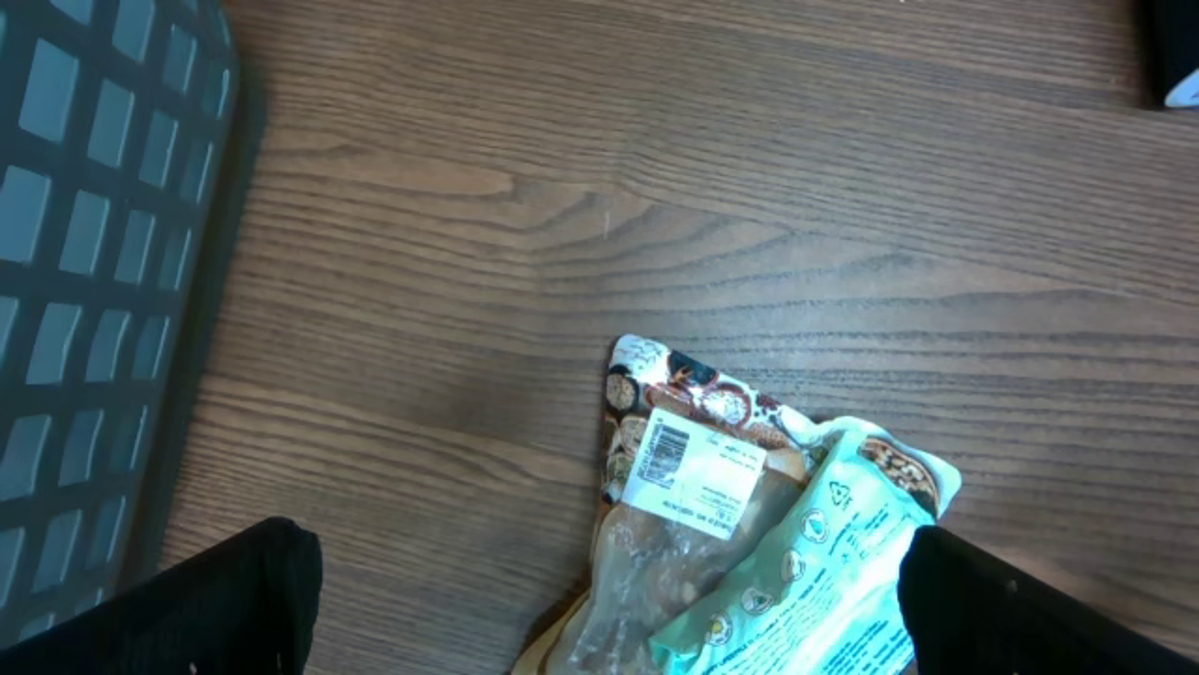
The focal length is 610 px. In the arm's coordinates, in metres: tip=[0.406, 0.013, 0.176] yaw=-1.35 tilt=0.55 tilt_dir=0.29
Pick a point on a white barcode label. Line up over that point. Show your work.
White barcode label: at (697, 467)
Spot straight below the gripper: (614, 458)
Gap right in the image ≈ 0.033 m
Gap up in the image ≈ -0.003 m
Image right, in the arm's axes = (cos(yaw), sin(yaw)) = (cos(-1.35), sin(-1.35)) = (0.219, -0.976)
Image up, in the arm's axes = (-sin(yaw), cos(yaw)) = (0.976, 0.219)
Move = gap right × image right + gap up × image up = 0.033 × (0.219, -0.976) + (-0.003) × (0.976, 0.219) = (0.004, -0.033) m
New position = tip + move = (0.406, 0.013) + (0.004, -0.033) = (0.410, -0.020) m
Length of the move = √(0.004² + (-0.033)²) = 0.033 m
Lined up before moving (within 0.02 m)? 0.033 ≥ 0.02, so no
